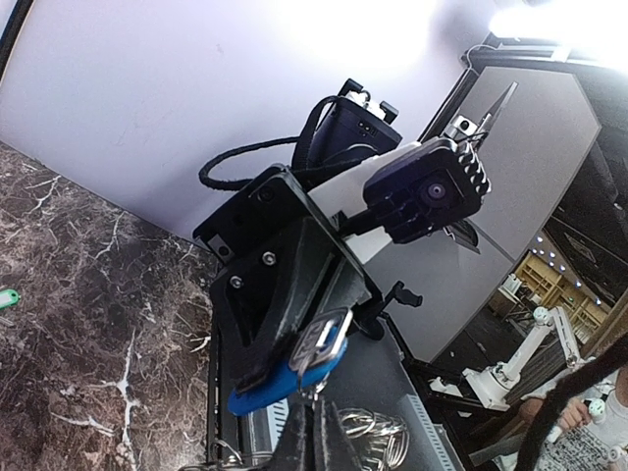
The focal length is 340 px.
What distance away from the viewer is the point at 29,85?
550 mm

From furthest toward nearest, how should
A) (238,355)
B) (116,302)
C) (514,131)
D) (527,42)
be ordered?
(514,131) → (527,42) → (116,302) → (238,355)

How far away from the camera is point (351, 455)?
2.53 inches

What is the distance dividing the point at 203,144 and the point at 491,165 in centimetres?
96.9

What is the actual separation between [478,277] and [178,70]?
1305 millimetres

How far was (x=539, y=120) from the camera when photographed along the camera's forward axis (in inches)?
40.51

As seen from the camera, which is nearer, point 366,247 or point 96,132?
point 366,247

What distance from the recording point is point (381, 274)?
1.144 meters

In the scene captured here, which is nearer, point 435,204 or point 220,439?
point 435,204

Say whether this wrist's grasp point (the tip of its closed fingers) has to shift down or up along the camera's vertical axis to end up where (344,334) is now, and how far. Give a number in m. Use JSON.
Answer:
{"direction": "up", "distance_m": 0.025}

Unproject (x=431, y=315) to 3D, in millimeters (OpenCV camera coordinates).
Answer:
(519, 326, 1309)

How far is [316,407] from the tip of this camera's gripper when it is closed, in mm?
9

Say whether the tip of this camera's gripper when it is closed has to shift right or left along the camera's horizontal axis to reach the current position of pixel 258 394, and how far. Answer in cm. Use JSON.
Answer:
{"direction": "left", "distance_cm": 1.8}

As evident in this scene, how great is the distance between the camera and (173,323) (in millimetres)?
476

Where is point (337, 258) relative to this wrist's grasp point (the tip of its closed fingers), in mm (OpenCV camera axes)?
(12, -44, 62)

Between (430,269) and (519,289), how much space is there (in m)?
5.784

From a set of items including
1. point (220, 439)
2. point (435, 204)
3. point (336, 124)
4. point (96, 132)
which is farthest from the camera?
point (96, 132)

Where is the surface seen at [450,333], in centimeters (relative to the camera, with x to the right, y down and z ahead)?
(65.7, 43.7, 139.5)

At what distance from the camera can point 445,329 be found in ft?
4.514

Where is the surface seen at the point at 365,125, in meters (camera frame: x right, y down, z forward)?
(0.040, -0.075, 0.217)

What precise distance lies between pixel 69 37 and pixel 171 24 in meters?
0.249

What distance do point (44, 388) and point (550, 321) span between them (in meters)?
1.105

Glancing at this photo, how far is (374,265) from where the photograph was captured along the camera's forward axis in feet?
3.675

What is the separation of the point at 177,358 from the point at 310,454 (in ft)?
1.358

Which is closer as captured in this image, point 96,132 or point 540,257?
point 96,132

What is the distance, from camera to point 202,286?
606 millimetres

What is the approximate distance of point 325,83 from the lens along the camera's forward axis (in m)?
0.684
